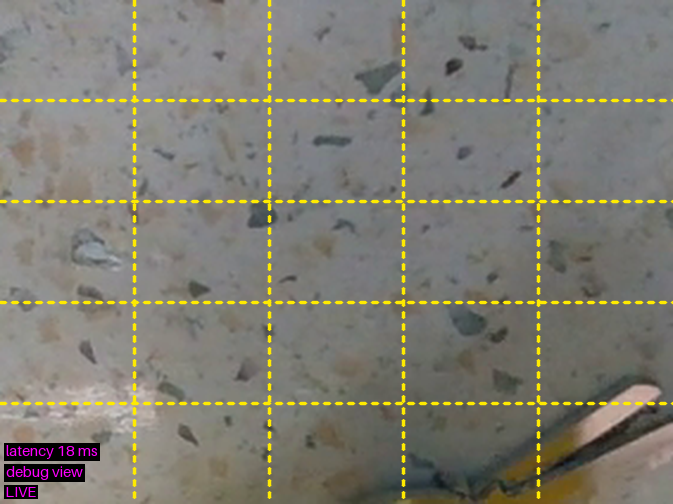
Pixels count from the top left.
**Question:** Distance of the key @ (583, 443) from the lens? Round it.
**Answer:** ~9cm

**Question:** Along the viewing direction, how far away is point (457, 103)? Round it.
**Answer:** ~9cm

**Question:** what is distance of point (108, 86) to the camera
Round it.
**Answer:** ~9cm

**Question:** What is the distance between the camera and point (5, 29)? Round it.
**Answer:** ~9cm

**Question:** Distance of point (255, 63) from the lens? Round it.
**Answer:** ~9cm

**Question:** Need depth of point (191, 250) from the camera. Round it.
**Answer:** ~10cm

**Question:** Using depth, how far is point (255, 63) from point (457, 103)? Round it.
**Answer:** ~2cm

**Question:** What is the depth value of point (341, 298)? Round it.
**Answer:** ~9cm

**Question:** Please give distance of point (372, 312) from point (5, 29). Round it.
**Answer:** ~5cm

